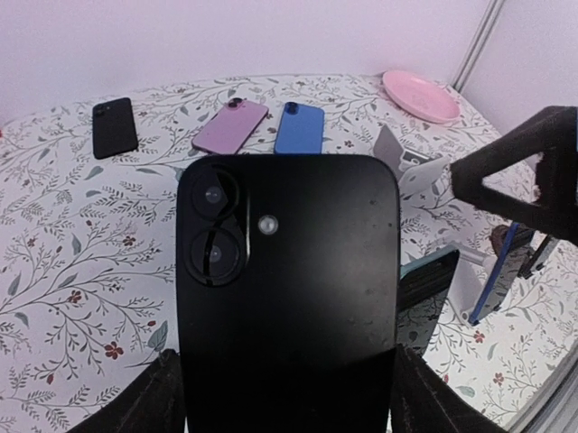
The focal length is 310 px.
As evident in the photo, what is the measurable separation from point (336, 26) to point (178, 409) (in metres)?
0.66

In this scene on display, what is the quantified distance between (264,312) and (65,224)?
0.35 metres

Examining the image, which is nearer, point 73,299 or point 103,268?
point 73,299

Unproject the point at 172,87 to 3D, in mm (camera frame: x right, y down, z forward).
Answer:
(-214, -235, 520)

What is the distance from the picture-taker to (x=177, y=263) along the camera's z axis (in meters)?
0.09

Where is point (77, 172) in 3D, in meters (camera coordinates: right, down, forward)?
(-0.296, -0.056, 0.366)

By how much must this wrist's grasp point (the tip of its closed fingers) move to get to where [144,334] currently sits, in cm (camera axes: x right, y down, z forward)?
(-13.8, 6.8, 17.0)

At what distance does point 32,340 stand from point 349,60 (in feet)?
2.43

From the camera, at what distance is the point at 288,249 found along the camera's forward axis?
9.1 cm

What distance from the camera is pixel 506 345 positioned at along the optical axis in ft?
1.01

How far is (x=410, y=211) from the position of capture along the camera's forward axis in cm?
42.1

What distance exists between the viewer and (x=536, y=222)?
115mm

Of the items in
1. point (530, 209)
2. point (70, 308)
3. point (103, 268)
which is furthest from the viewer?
point (103, 268)

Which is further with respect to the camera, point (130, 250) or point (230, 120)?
point (230, 120)

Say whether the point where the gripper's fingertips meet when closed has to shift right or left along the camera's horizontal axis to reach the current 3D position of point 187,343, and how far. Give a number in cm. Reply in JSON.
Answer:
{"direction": "left", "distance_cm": 3.2}

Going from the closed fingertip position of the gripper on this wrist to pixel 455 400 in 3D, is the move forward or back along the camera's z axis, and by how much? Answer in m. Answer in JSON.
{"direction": "back", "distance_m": 0.034}

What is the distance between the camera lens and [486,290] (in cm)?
27.7

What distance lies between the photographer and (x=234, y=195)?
92 mm

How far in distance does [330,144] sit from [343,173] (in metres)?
0.40

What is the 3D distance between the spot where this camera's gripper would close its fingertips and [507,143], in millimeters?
124

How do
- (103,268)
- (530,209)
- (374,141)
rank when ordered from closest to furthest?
(530,209), (103,268), (374,141)

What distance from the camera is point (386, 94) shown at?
0.63 meters

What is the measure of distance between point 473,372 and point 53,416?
1.484 ft

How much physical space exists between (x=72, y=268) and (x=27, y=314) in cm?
7.8

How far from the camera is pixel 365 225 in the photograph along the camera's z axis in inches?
3.61

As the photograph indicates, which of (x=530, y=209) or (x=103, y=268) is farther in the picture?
(x=103, y=268)

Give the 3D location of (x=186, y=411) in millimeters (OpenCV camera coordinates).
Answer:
(-35, 69, 88)
